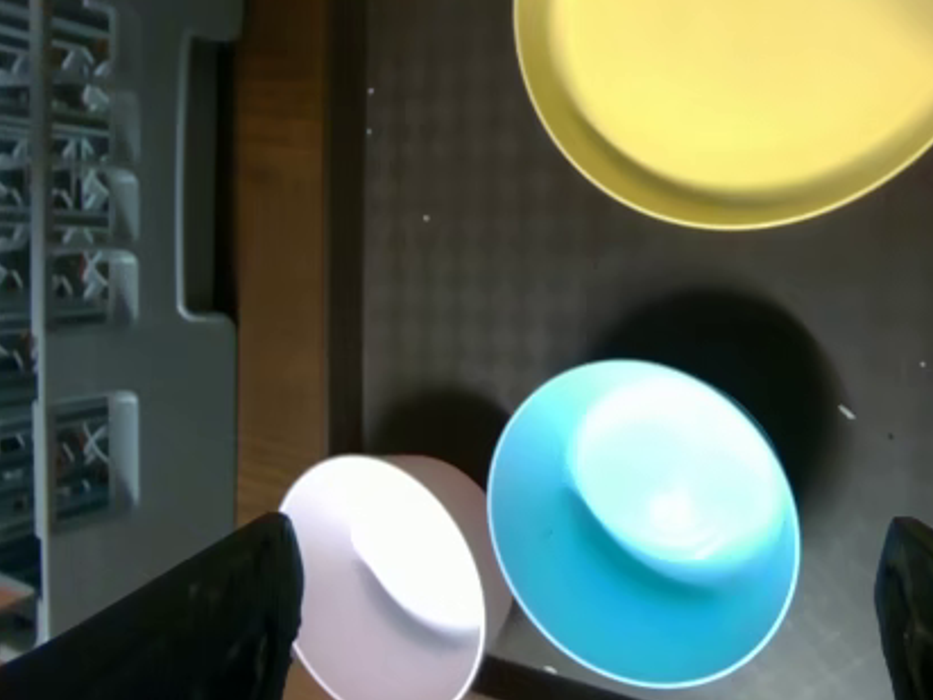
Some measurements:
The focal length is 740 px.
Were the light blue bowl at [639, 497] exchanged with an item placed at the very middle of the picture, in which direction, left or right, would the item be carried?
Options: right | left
right
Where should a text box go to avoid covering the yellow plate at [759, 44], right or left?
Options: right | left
left
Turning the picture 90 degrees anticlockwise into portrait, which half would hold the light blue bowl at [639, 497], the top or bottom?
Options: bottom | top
top
